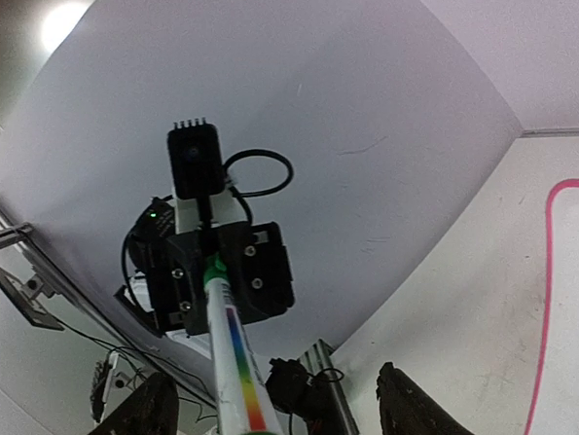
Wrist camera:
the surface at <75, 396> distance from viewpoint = 1023 millimetres
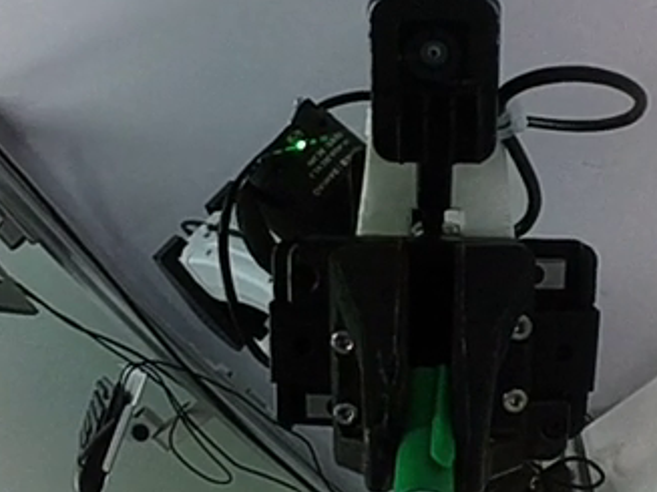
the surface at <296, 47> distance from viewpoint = 666 millimetres
